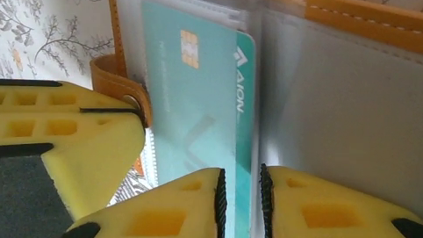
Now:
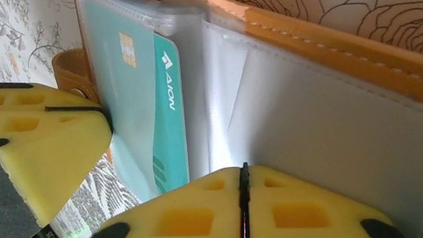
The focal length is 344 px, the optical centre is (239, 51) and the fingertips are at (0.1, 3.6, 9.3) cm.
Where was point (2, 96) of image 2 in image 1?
[33, 94]
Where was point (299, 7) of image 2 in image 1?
out of view
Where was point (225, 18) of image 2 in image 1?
[285, 4]
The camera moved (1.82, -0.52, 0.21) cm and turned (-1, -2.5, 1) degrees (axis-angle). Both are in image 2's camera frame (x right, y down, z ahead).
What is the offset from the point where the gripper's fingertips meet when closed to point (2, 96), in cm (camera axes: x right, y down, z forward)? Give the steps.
Same point in image 1: (33, 94)
Lens distortion: small
Without the rotation = (33, 94) rotated by (1, 2.5, -1) degrees = (54, 90)
Shift in x = 54 - 2 = 52 px
Pixels from centre = 54 - 239 = -185 px
Depth = (focal length * move right - pixels from centre * move ahead) / shift = (344 * 1.82 - (-185) * 0.21) / 52 = (626.08 - (-38.85)) / 52 = 664.93 / 52 = 12.8 cm
Right of the camera ~ -9.0 cm
Down from the camera ~ 1.7 cm
From the fingertips = (right, down, depth) - fingertips = (-9.0, 1.7, 12.8) - (0.1, 3.6, 9.3) = (-9.1, -1.9, 3.5) cm
Between the fingers? no
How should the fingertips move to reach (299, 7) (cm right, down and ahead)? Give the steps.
Same point in image 1: out of view, so can't triangulate
Depth ~ 8.0 cm
Right of the camera = (x - centre x) * depth / focal length = (299 - 239) * 8.0 / 344 = 1.4 cm
Down from the camera = (y - centre y) * depth / focal length = (7 - 51) * 8.0 / 344 = -1.0 cm
From the fingertips = (right, down, depth) - fingertips = (1.4, -1.0, 8.0) - (0.1, 3.6, 9.3) = (1.3, -4.6, -1.3) cm
Between the fingers? no
